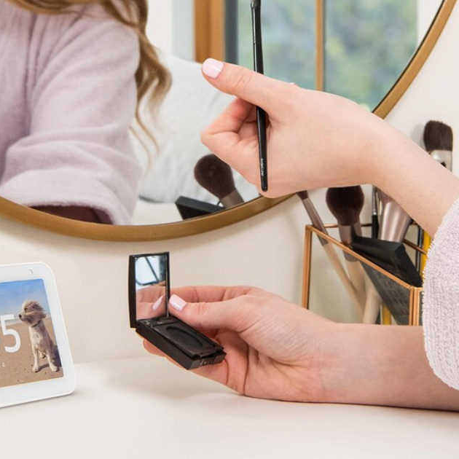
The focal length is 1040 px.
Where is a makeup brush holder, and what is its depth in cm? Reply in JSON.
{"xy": [377, 276], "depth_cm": 84.8}
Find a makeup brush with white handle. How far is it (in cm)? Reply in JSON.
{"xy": [391, 233], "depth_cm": 87.4}
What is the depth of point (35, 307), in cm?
72.2
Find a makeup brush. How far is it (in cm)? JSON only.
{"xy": [442, 157], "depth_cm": 93.2}
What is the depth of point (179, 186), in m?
0.844
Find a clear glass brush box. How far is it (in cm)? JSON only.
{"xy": [364, 277], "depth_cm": 86.9}
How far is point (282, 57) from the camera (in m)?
0.885
